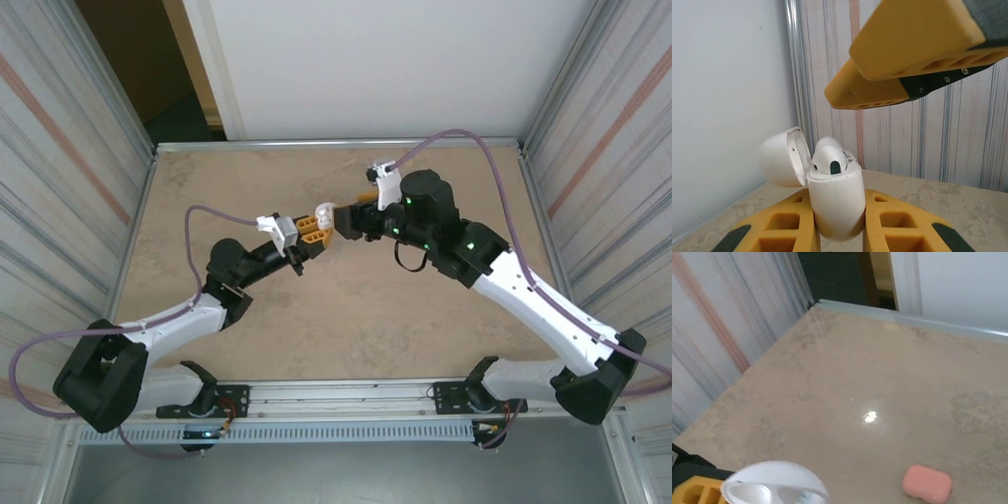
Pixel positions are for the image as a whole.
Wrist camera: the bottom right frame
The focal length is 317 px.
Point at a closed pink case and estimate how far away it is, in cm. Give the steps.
Position in the image: (927, 485)
Edges: (921, 499), (933, 469)
Size in pixels = √((933 - 921)² + (499 - 469)²) = 32 px
Real size ≈ 4.4 cm
Depth = focal length · real size / size in pixels = 317 · 4.4 / 32 = 43.6 cm
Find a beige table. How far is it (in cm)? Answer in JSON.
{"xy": [886, 368], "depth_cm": 60.3}
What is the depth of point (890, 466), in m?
0.472
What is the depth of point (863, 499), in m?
0.455
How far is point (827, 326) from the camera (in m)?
0.759
